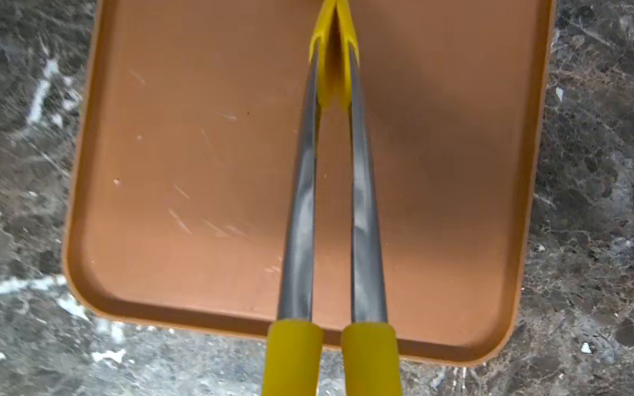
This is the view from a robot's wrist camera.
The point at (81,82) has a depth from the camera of 24.6 centimeters.
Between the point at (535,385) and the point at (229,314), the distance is 20.1 centimeters.
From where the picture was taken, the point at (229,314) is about 23.1 centimeters away.
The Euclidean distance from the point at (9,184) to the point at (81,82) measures 7.1 centimeters.
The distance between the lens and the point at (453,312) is 23.9 centimeters.
